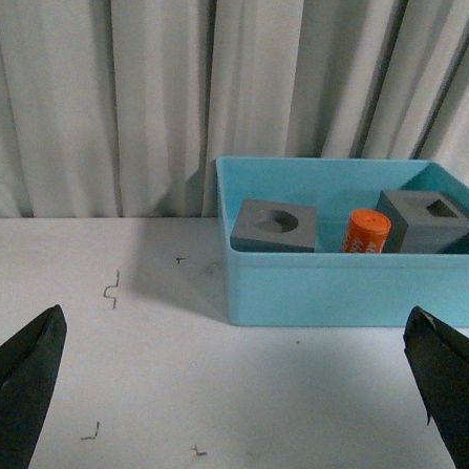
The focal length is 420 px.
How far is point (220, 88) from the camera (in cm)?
51.8
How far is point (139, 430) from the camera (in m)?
0.353
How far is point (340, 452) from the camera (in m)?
0.339
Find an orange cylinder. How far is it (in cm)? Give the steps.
Location: (369, 227)
Edges: (348, 228), (385, 238)
Size in the image = sqrt((385 - 348)^2 + (238 - 228)^2) = 38 px
Actual size: about 4.0 cm
Depth = focal length * actual size / size in the image = 420 * 4.0 / 38 = 44.2 cm
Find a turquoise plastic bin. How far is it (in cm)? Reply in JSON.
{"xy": [329, 288], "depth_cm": 42.0}
